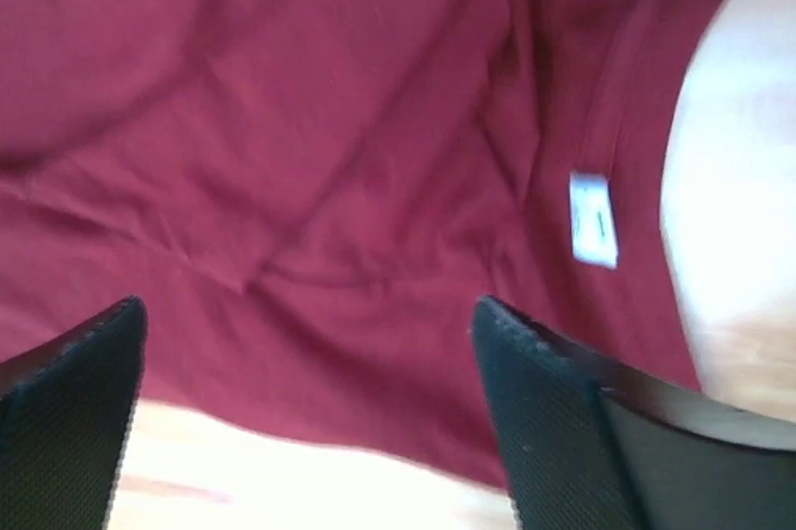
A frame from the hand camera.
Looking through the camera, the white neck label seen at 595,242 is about 0.21 m away.
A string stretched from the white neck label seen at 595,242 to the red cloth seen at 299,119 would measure 0.12 m.
